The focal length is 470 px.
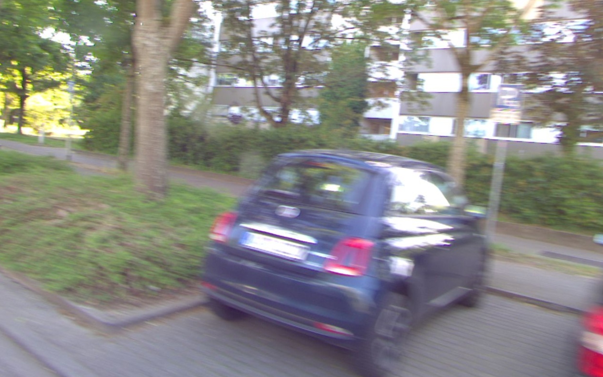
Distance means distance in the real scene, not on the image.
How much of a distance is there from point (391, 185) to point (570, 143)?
10.3 m

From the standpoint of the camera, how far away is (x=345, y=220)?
3248mm

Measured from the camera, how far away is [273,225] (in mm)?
3403

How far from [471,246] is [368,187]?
1.78 m

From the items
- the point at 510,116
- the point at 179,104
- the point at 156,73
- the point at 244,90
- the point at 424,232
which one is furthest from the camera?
the point at 244,90

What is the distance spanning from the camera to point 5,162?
34.1 ft

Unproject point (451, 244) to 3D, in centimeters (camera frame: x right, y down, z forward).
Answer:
(129, 46, 407)

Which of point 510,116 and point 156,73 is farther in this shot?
point 510,116

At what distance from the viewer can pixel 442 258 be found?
388 centimetres

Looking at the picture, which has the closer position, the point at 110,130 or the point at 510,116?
the point at 510,116

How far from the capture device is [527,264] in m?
7.47

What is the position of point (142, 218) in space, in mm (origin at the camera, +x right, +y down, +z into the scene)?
(-1863, 335, 5583)

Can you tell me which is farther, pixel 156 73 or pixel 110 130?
pixel 110 130

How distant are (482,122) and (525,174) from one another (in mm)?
20982

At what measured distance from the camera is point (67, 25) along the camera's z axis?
1379 cm

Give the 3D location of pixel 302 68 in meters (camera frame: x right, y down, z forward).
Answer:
(0.05, -4.50, 18.34)

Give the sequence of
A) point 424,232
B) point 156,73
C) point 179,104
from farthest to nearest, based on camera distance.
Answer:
point 179,104 > point 156,73 > point 424,232

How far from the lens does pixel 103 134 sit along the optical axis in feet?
73.1

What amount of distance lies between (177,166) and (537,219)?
1285 cm

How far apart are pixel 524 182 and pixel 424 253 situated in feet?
29.4

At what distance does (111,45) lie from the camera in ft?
43.6

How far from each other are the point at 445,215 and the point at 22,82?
34.0 m

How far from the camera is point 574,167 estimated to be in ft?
36.3
